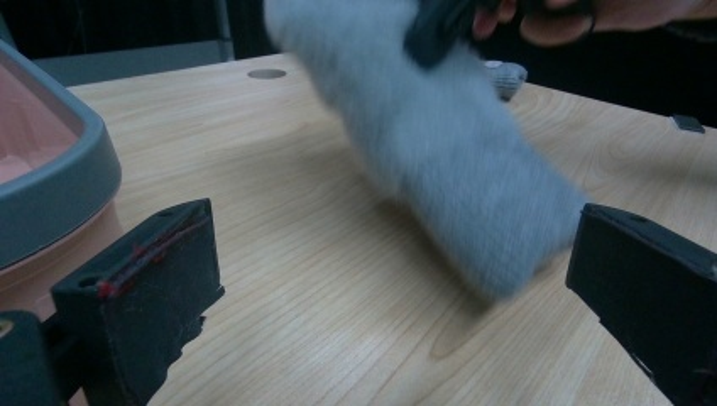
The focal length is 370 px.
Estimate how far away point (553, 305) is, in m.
0.17
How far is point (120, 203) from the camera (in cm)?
22.5
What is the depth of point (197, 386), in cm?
13.2
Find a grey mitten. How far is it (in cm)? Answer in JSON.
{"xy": [447, 154], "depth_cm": 17.2}
